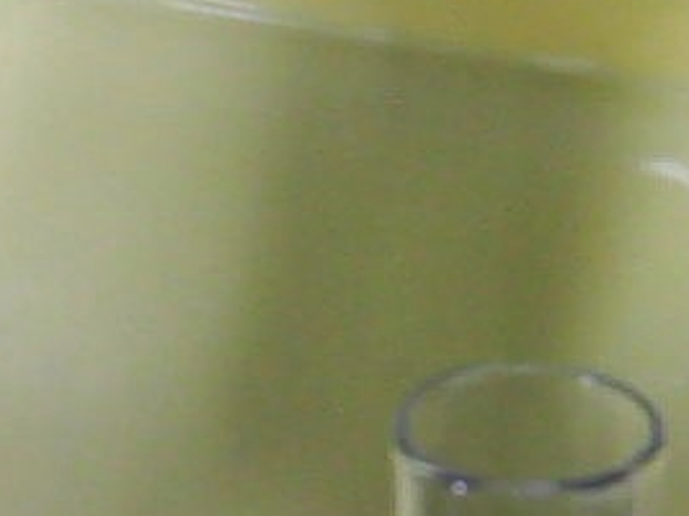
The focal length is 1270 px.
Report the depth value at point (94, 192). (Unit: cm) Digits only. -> 20.3
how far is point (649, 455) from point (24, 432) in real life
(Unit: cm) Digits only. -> 9.4
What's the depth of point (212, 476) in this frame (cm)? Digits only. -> 19.1
